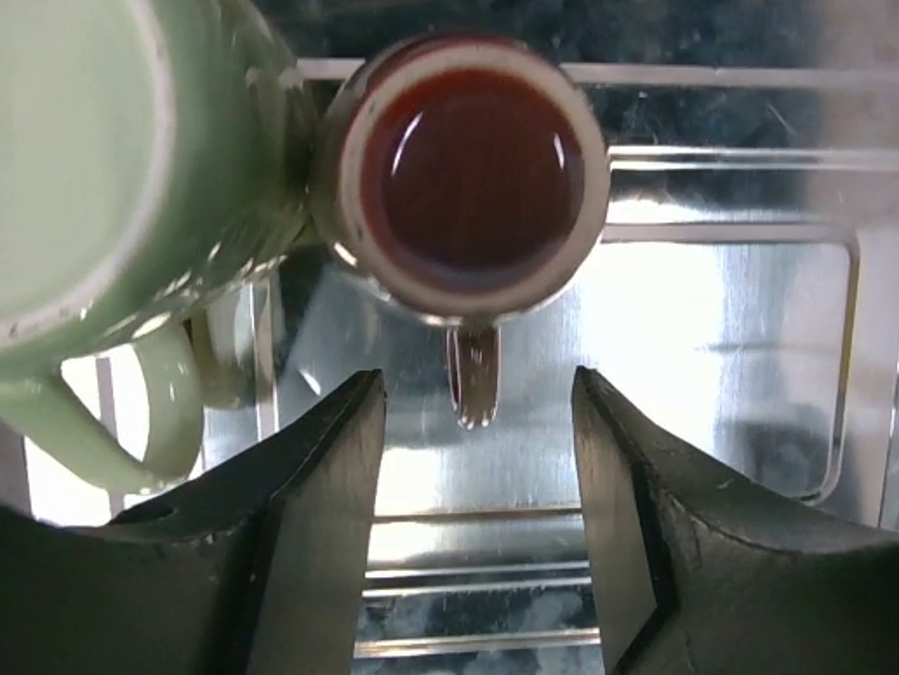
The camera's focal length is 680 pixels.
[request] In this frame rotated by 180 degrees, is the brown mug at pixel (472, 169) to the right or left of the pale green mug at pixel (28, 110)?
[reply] Left
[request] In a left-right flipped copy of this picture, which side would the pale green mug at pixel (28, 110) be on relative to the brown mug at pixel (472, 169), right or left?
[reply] Right
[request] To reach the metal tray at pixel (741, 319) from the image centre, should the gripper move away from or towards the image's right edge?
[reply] Towards
